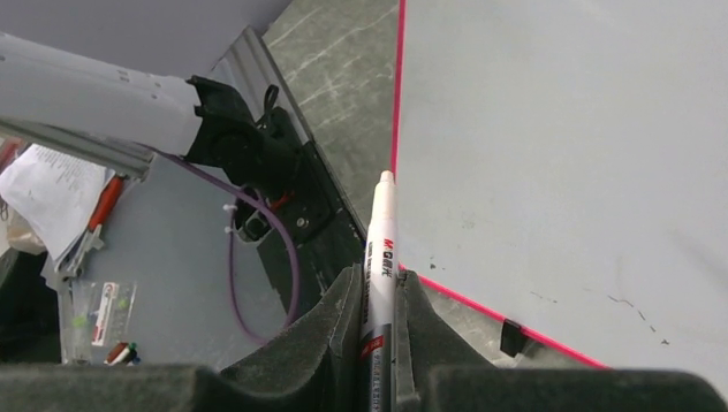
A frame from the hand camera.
Estimate the camera's range to the pen at (379, 253). (Unit: cm) Format: JSON

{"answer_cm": 14}

For point (138, 251) and point (292, 189), which is farther from the camera? Format: JSON

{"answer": "point (138, 251)"}

Compare the depth of point (490, 136) and the board at (652, 115); which is closer to the camera? Format: JSON

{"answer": "board at (652, 115)"}

Let me know the depth of point (675, 231). (Unit: cm) Format: JSON

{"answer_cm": 27}

Who's closer to the camera, point (675, 285) or point (161, 109)? Format: JSON

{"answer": "point (675, 285)"}

